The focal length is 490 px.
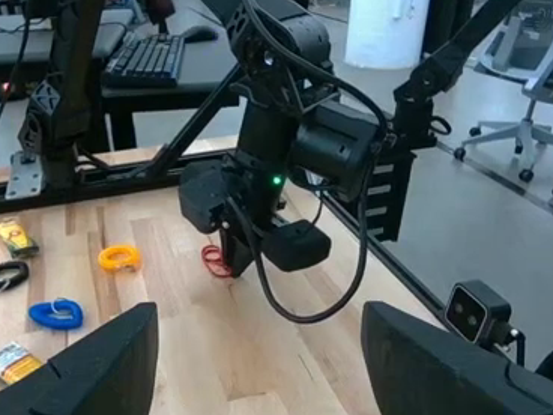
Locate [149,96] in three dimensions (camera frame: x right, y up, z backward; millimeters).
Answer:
(-271, 234, -1022)

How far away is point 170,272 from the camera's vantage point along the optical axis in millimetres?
555

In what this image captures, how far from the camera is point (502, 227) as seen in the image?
232.5 centimetres

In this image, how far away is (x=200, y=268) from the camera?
563 mm

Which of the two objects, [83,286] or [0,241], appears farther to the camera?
[0,241]

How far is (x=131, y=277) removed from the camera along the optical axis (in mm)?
544

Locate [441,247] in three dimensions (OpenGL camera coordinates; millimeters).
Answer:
(690, -172, -2154)

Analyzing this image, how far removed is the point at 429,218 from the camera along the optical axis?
237.7cm

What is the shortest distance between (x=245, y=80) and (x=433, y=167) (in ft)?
8.552

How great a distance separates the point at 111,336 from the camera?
0.081 m

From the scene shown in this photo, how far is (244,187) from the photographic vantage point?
0.474 metres

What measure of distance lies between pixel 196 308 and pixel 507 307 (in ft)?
0.949

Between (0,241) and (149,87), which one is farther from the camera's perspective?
(149,87)

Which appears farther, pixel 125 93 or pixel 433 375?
pixel 125 93

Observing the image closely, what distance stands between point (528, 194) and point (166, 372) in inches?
101.95

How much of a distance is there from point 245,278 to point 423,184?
2.316 meters

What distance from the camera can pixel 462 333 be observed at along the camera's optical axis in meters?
0.467
